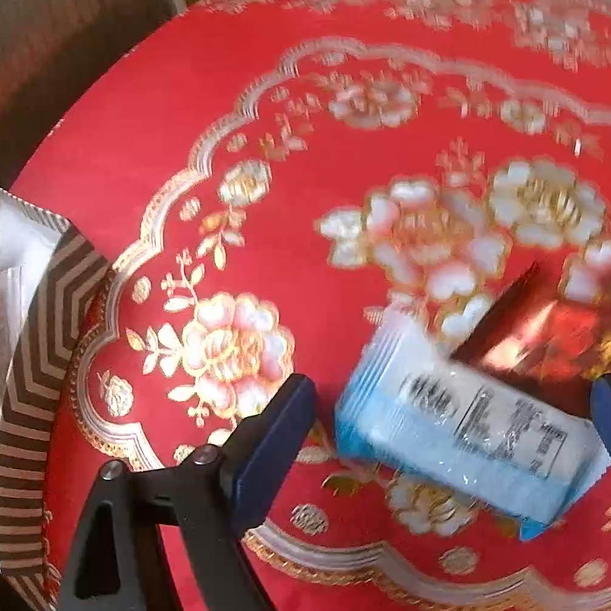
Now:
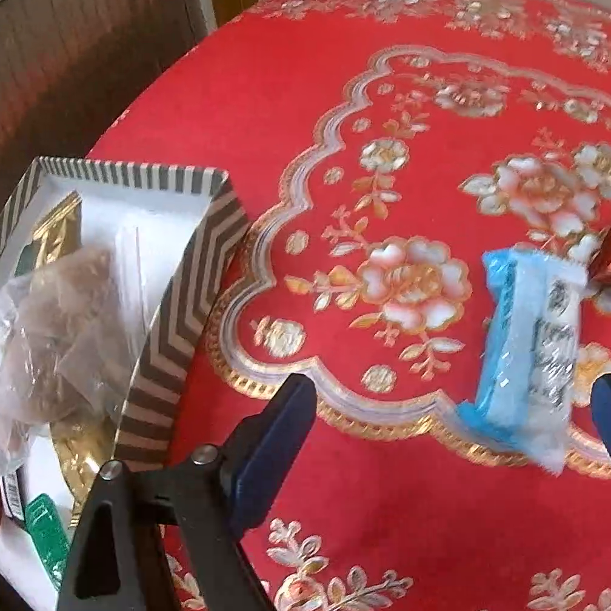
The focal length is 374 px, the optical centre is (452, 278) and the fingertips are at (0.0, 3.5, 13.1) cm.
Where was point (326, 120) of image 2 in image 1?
[205, 138]
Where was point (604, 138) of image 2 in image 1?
[546, 153]
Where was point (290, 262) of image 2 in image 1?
[132, 313]
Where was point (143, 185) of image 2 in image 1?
[33, 217]
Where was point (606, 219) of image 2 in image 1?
[514, 275]
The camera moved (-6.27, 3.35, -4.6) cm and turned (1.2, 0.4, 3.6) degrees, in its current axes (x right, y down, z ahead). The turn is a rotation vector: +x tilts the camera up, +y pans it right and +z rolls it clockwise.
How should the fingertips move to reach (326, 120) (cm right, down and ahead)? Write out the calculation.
Same point in image 1: (205, 138)
Lens distortion: too large to triangulate
Estimated depth ≈ 21.0 cm
Right of the camera ≈ -7.9 cm
Down from the camera ≈ -9.9 cm
From the fingertips = (right, down, depth) − fingertips = (-7.9, -9.9, 21.0) − (0.0, 3.5, 13.1) = (-7.9, -13.4, 7.9) cm
Is that point where the fingertips would close? no
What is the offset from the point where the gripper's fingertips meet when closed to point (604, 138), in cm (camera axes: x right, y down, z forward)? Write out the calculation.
Same point in image 1: (546, 153)
Lens distortion: too large to triangulate
Estimated depth ≈ 23.5 cm
Right of the camera ≈ 10.7 cm
Down from the camera ≈ -9.9 cm
From the fingertips = (right, down, depth) − fingertips = (10.7, -9.9, 23.5) − (0.0, 3.5, 13.1) = (10.7, -13.4, 10.4) cm
Is that point where the fingertips would close? no
